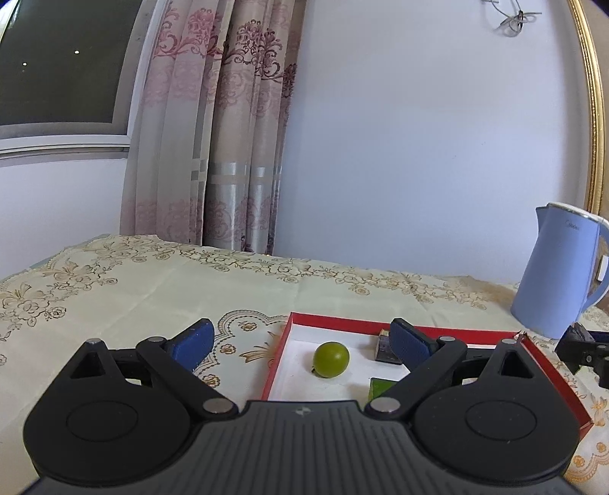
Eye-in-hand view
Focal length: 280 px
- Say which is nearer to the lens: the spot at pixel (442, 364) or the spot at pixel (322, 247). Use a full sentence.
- Out of the spot at pixel (442, 364) and the spot at pixel (322, 247), closest to the camera is the spot at pixel (442, 364).
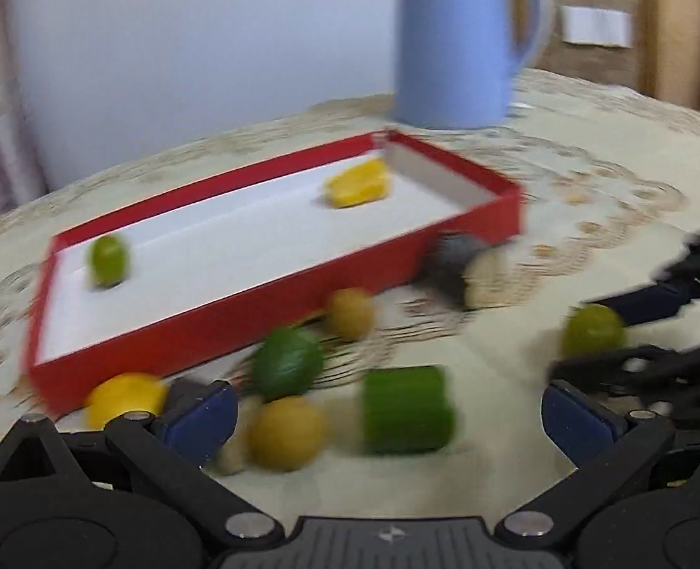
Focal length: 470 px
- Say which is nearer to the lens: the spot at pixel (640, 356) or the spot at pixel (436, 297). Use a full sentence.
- Out of the spot at pixel (640, 356) and the spot at pixel (436, 297), closest to the camera is the spot at pixel (640, 356).
